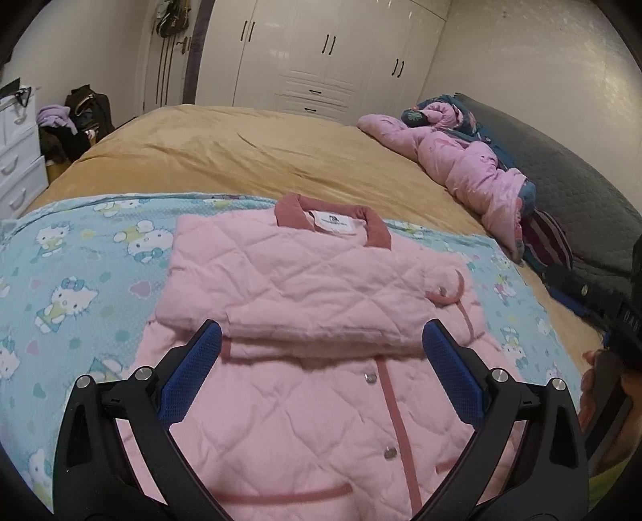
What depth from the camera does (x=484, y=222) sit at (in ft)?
2.672

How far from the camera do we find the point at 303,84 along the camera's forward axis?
79.97 inches

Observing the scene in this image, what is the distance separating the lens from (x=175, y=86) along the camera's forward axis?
186.1 centimetres

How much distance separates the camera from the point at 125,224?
0.358m

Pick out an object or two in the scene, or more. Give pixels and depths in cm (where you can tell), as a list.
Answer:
- blue Hello Kitty blanket (76,281)
- tan sheet (257,156): 71.9 cm
- pink quilted jacket (305,289): 28.3 cm
- crumpled pink quilt (462,160): 88.8 cm

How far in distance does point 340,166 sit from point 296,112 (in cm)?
183.0

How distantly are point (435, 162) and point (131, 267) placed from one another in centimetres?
123.9

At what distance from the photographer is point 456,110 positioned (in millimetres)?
1144

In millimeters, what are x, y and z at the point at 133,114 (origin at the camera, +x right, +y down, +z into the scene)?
(-2345, -1769, 2051)

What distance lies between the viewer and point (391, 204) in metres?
0.688

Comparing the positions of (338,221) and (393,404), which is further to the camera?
(338,221)

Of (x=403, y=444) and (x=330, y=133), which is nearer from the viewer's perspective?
(x=403, y=444)

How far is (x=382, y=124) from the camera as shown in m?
1.350

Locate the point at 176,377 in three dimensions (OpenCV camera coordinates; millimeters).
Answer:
(-49, 42, 67)

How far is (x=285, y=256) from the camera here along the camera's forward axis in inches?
12.41

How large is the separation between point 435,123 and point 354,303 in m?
1.444

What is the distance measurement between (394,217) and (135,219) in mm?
615

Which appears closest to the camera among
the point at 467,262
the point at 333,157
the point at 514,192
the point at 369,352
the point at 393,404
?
the point at 393,404
